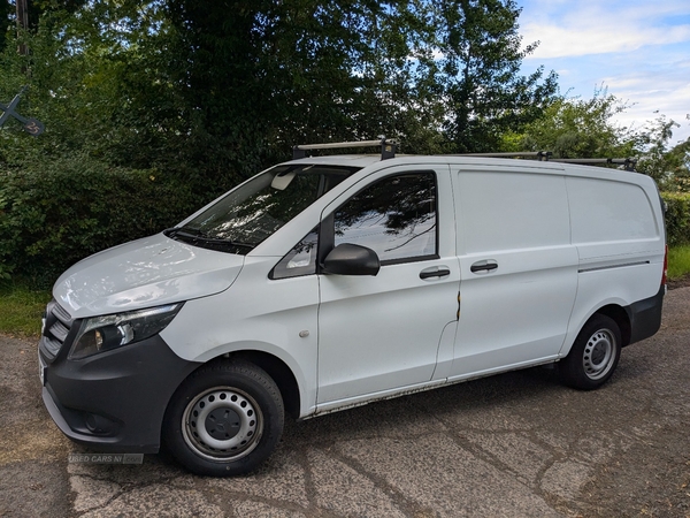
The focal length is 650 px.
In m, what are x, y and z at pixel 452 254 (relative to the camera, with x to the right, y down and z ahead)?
(0.74, -0.03, 4.46)

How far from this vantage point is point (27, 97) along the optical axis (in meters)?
8.95

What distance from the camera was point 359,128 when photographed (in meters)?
10.0

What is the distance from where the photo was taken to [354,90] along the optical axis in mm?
9695

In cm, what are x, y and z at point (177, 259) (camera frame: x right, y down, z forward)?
(-101, 0, 392)

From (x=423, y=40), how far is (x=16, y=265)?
26.8ft

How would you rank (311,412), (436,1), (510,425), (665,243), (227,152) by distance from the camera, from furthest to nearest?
(436,1) → (227,152) → (665,243) → (510,425) → (311,412)

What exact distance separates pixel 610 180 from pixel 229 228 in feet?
10.9

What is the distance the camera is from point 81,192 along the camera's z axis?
737 centimetres

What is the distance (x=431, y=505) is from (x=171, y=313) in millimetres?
1794

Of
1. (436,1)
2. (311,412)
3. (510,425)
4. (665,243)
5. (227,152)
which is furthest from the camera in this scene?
(436,1)

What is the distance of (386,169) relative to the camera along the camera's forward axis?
4.30 m

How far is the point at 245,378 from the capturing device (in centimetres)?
367

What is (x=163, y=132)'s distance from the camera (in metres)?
9.01

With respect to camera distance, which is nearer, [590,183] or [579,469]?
[579,469]

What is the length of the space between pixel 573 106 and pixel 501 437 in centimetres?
1663

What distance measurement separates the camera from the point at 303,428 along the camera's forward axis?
4547 mm

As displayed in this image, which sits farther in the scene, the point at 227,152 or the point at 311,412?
the point at 227,152

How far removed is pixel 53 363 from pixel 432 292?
2356mm

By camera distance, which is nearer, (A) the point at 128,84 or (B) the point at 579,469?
(B) the point at 579,469

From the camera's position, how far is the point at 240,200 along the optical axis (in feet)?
15.7

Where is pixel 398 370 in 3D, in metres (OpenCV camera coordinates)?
(0.35, 0.73, 4.27)

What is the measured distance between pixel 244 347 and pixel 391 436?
142cm
